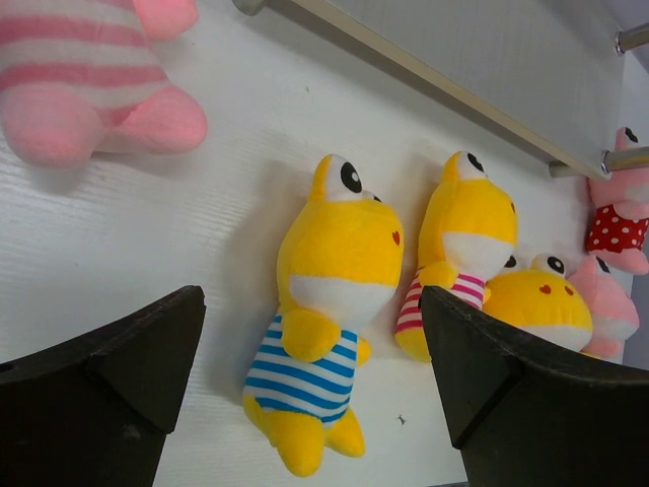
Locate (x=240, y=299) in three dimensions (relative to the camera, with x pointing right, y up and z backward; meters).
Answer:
(-0.065, -0.038, -0.300)

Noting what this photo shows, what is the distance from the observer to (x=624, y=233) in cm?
54.9

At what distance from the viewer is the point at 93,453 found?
0.265ft

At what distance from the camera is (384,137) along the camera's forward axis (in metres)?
0.375

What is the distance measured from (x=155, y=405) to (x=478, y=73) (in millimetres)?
359

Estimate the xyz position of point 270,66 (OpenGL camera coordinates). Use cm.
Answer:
(-4.5, 14.3, -30.8)

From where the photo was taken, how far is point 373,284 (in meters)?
0.259

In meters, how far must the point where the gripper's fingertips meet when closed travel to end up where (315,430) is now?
0.134

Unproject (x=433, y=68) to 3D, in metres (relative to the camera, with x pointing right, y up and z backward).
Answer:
(0.085, 0.145, -0.317)

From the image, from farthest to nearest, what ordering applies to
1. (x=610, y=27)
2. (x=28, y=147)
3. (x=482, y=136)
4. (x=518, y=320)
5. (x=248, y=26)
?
(x=610, y=27) > (x=482, y=136) > (x=518, y=320) > (x=248, y=26) > (x=28, y=147)

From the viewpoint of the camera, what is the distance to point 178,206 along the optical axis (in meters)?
0.274

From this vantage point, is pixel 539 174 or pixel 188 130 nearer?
pixel 188 130

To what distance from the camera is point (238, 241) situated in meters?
0.298

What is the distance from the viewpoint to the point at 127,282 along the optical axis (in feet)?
0.842

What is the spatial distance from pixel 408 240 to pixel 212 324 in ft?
0.673

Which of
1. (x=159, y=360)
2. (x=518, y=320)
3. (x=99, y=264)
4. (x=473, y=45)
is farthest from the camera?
(x=518, y=320)

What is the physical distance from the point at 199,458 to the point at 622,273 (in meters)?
0.730

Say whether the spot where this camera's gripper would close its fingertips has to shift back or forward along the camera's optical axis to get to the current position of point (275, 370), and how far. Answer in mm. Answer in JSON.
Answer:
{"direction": "forward", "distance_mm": 109}

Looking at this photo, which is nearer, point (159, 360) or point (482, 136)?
point (159, 360)

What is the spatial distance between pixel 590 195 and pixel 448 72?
41.4cm

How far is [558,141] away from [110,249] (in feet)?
1.452

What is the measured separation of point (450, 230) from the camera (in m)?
0.338

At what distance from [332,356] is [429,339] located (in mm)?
129

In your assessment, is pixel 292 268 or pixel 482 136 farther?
pixel 482 136

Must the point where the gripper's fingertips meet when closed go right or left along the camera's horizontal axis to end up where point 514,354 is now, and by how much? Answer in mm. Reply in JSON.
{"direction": "right", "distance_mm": 45}

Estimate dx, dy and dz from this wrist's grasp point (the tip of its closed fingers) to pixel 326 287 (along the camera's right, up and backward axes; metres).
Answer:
(0.005, -0.008, -0.098)

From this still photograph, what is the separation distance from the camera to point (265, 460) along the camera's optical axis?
0.315 metres
